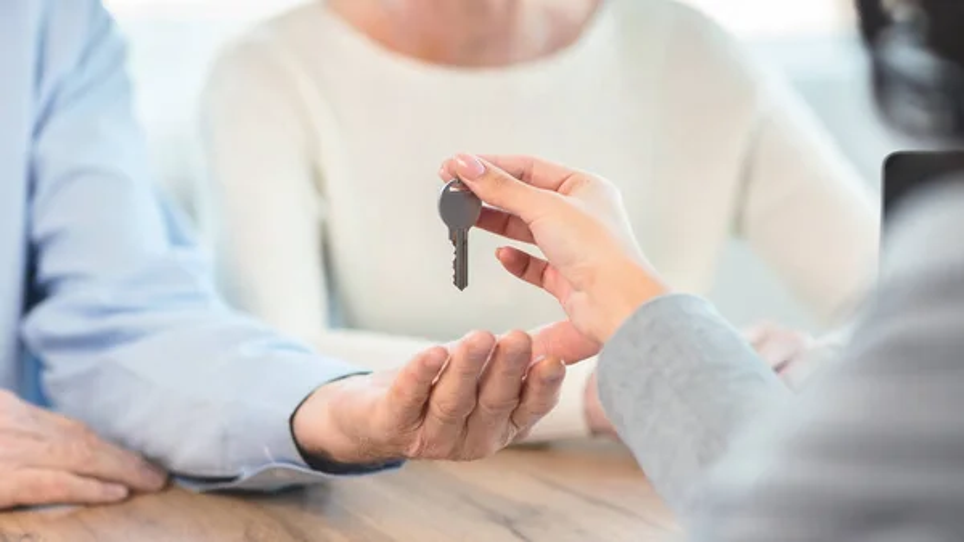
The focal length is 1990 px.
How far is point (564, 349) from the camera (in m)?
1.013
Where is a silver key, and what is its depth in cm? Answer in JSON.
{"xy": [460, 225], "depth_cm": 100.1}
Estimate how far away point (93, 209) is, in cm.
123.4
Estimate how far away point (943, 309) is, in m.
0.731
